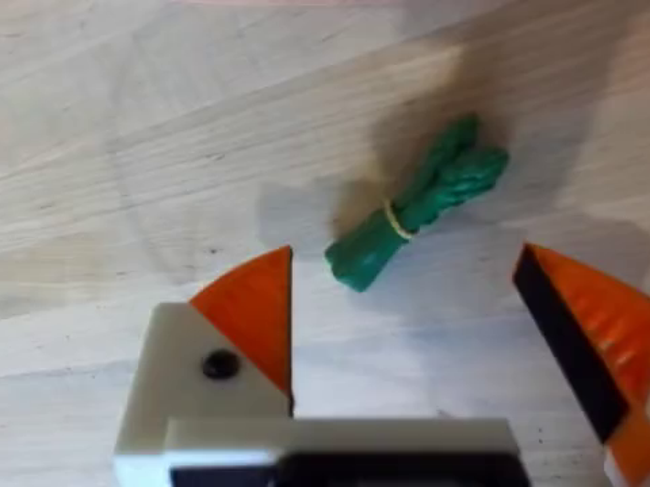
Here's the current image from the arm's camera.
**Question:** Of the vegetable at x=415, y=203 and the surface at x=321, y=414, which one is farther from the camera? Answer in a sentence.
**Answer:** I'd go with the surface at x=321, y=414.

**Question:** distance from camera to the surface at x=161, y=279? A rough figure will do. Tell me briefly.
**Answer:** Roughly 30 cm from the viewpoint.

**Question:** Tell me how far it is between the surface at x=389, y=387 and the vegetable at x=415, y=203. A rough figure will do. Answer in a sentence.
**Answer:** I'd say 12 cm.

